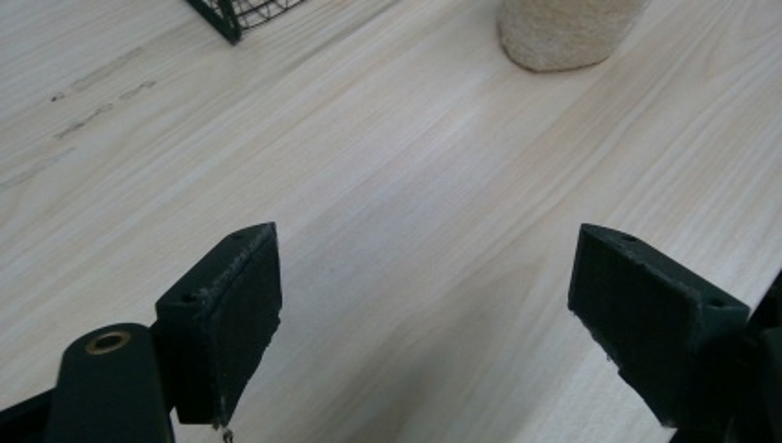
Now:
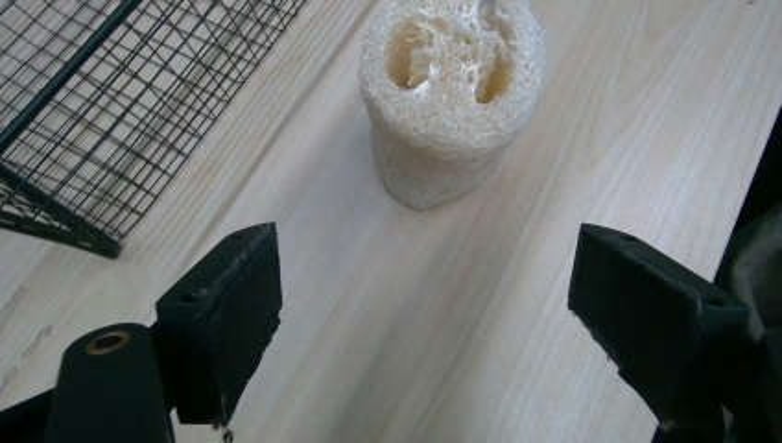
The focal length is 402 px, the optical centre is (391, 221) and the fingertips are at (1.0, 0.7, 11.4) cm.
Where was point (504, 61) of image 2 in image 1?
out of view
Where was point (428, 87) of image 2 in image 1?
out of view
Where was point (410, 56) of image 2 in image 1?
out of view
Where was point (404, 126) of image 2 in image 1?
out of view
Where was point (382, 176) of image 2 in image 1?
[502, 37]
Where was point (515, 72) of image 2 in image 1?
out of view
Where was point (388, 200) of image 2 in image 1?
[503, 59]
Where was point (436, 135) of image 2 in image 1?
out of view
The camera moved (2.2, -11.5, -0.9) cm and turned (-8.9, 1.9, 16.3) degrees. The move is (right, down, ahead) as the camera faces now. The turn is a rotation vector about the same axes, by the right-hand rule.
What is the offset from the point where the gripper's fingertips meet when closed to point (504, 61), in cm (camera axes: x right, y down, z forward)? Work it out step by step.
Match in image 1: out of view, so can't triangulate
Estimated depth ≈ 13.0 cm
Right of the camera = (x − centre x) × depth ÷ focal length = (504 − 391) × 13.0 ÷ 402 = 3.7 cm
Down from the camera = (y − centre y) × depth ÷ focal length = (61 − 221) × 13.0 ÷ 402 = -5.2 cm
From the fingertips = (right, down, depth) − fingertips = (3.7, -5.2, 13.0) − (1.0, 0.7, 11.4) = (2.7, -5.9, 1.6) cm
Would the fingertips close on that exact spot? no
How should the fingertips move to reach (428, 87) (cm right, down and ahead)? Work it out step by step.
Match in image 1: out of view, so can't triangulate
Estimated depth ≈ 13.2 cm
Right of the camera = (x − centre x) × depth ÷ focal length = (428 − 391) × 13.2 ÷ 402 = 1.2 cm
Down from the camera = (y − centre y) × depth ÷ focal length = (87 − 221) × 13.2 ÷ 402 = -4.4 cm
From the fingertips = (right, down, depth) − fingertips = (1.2, -4.4, 13.2) − (1.0, 0.7, 11.4) = (0.2, -5.1, 1.8) cm
Would the fingertips close on that exact spot? no
